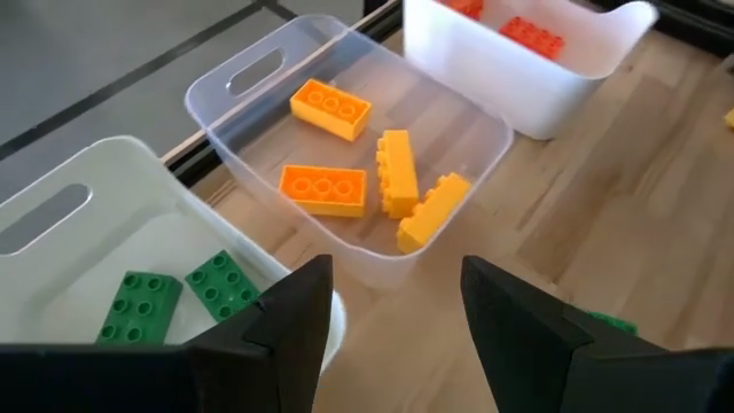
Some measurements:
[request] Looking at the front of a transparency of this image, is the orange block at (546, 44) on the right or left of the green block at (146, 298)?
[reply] Right
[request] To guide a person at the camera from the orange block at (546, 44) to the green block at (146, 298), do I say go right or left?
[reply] Left
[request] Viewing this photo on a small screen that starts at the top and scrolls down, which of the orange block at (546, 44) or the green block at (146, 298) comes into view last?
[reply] The green block
